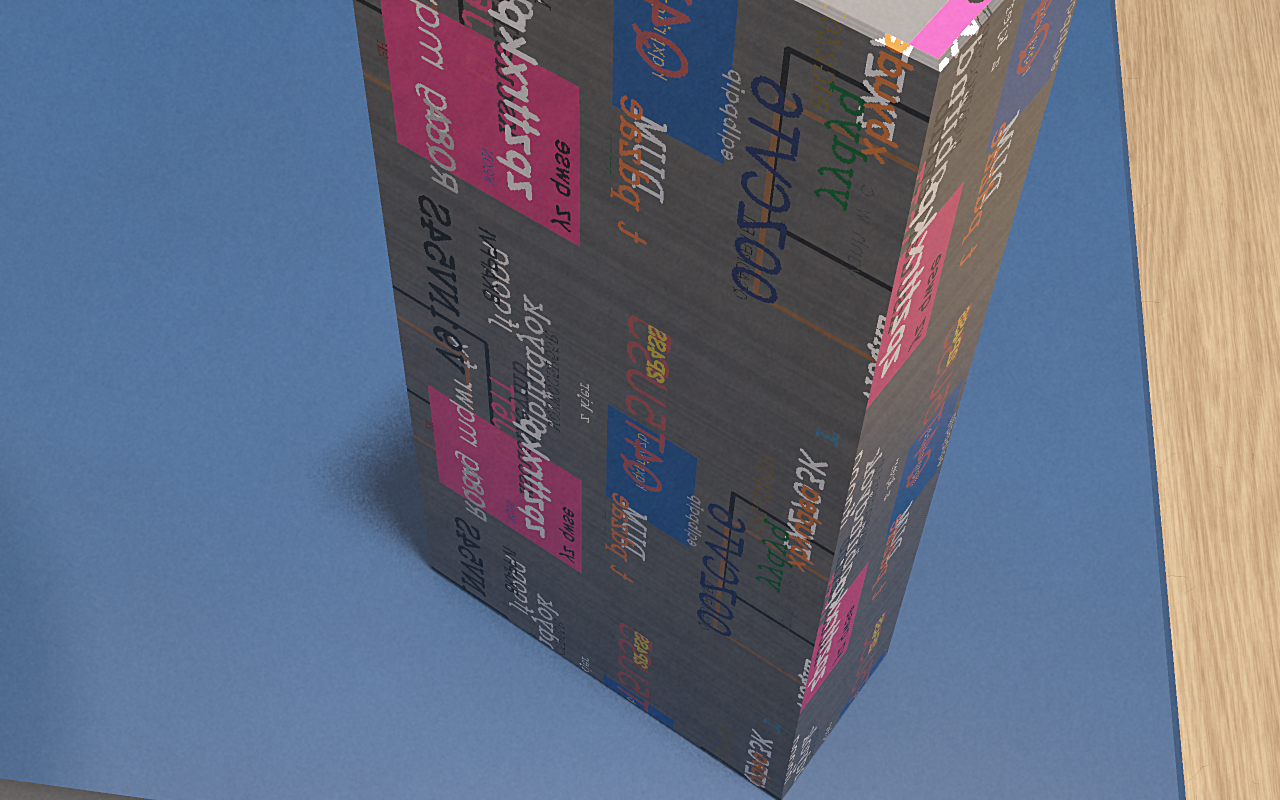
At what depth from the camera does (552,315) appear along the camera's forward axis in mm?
271

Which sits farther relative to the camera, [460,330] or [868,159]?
[460,330]

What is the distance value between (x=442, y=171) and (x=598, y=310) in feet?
0.100

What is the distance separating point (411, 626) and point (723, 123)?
178 millimetres

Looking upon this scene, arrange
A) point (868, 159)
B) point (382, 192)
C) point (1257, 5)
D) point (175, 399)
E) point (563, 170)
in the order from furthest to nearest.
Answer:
1. point (1257, 5)
2. point (175, 399)
3. point (382, 192)
4. point (563, 170)
5. point (868, 159)

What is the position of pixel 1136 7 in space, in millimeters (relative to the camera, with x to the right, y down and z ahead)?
(422, -333, 1527)

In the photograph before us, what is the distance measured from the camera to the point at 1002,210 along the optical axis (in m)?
0.247

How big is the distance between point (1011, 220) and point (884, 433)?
3.5 centimetres

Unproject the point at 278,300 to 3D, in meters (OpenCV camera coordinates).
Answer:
(-0.083, -0.023, 0.413)

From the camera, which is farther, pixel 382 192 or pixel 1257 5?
pixel 1257 5

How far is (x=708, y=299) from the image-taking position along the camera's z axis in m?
0.243

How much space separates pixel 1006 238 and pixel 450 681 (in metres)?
0.156

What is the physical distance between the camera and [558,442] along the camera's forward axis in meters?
0.298

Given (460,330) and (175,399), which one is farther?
(175,399)

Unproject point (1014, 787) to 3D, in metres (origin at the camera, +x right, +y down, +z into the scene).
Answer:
(0.072, 0.075, 0.347)

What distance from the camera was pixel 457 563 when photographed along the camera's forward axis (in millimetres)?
361

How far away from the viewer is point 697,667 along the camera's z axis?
1.068 ft

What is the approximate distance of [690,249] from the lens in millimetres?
238

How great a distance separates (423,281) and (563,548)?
62 mm

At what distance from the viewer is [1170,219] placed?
1388 mm

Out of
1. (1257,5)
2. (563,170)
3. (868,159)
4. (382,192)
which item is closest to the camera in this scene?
(868,159)

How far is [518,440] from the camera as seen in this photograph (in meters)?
0.307

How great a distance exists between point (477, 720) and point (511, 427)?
0.076 metres
